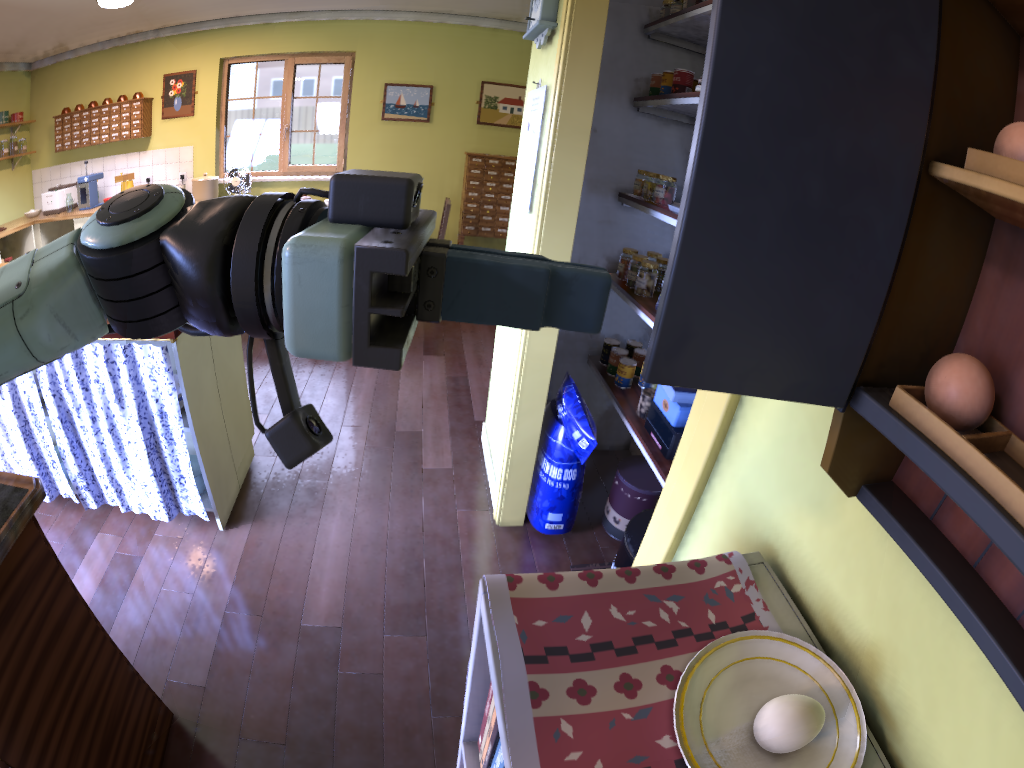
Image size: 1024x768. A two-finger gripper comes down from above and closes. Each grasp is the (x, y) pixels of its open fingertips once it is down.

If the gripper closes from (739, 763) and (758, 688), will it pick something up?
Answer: No

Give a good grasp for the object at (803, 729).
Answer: [[768, 697], [795, 767]]

